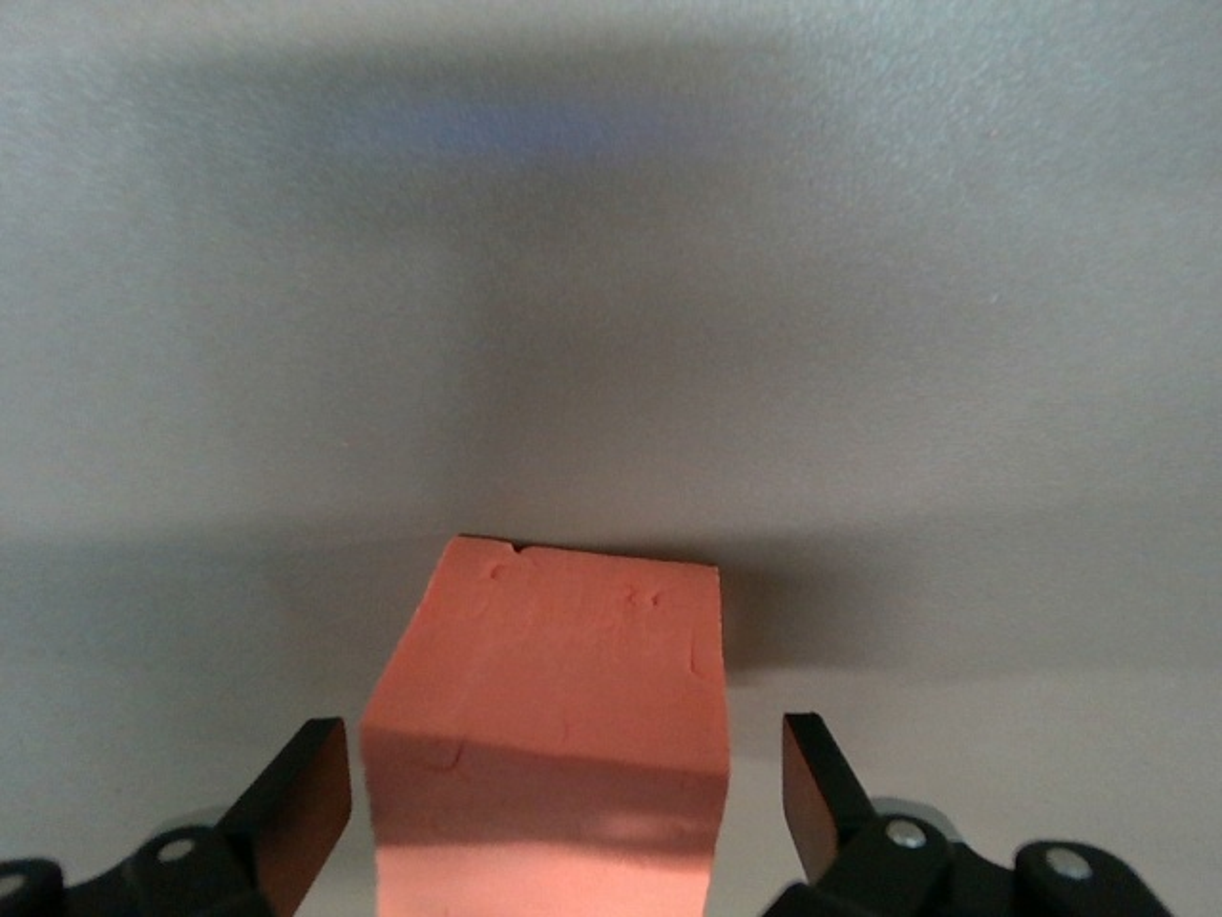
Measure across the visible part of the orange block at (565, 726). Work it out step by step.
Actual span ~ 5.9 cm
Endpoints: (361, 726), (726, 726)
Span in pixels = 726 - 361 = 365 px
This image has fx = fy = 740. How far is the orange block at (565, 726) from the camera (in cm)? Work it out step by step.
Depth = focal length * actual span / span in pixels = 740 * 5.9 / 365 = 12.0 cm
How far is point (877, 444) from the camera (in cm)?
14.3
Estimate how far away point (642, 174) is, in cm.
12.7
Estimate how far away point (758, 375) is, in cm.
14.0
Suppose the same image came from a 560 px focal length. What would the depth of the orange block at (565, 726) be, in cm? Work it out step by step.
Depth = focal length * actual span / span in pixels = 560 * 5.9 / 365 = 9.1 cm
